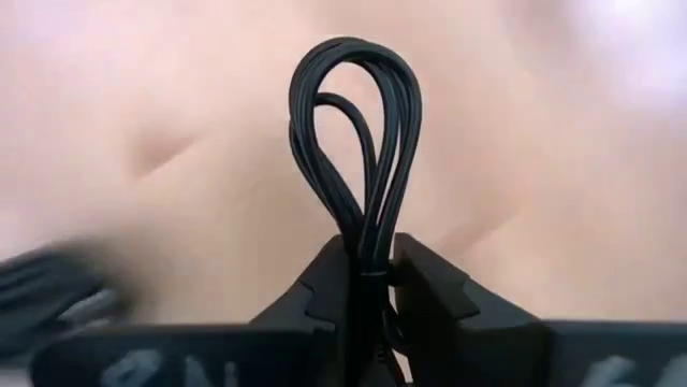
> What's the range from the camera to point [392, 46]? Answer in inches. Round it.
7 inches
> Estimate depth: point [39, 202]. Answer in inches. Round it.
5 inches
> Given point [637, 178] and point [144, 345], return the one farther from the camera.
point [637, 178]
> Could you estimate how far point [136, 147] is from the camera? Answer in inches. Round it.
5 inches
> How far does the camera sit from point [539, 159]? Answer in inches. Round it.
7 inches
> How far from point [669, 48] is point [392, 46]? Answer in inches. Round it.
7 inches
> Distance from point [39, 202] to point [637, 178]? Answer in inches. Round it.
12 inches
